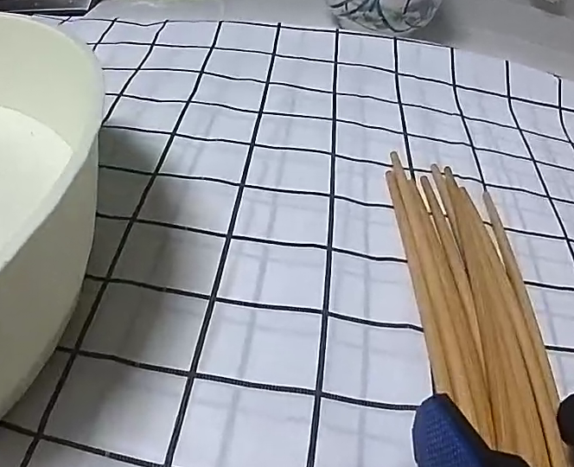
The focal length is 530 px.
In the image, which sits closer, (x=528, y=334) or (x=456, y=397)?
(x=456, y=397)

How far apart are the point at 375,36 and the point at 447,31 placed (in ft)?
0.494

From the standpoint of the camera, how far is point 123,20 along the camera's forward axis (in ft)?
1.351

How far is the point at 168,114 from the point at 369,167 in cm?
12.7

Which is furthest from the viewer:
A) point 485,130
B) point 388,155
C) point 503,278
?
point 485,130

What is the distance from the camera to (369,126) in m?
0.333

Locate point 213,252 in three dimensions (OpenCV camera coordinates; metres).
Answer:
(-0.033, 0.009, 0.237)

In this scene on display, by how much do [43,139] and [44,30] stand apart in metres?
0.057

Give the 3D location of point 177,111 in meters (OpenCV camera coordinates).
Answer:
(-0.067, -0.077, 0.321)

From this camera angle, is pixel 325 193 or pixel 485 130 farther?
pixel 485 130

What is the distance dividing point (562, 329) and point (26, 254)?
229 millimetres

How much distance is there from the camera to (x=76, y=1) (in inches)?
18.53

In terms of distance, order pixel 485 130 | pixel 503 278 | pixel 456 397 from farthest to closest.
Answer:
pixel 485 130 → pixel 503 278 → pixel 456 397

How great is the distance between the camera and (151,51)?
37.8cm

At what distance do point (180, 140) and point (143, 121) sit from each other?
3.1cm

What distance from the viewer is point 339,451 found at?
173 millimetres

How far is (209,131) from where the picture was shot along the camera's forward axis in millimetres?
310

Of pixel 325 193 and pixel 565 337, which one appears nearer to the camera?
pixel 565 337

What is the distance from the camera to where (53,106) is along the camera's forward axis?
0.804ft

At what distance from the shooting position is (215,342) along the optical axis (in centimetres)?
20.1

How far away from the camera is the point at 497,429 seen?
0.183 metres

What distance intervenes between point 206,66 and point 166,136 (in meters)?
0.091

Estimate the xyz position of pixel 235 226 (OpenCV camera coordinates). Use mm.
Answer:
(-24, -4, 252)
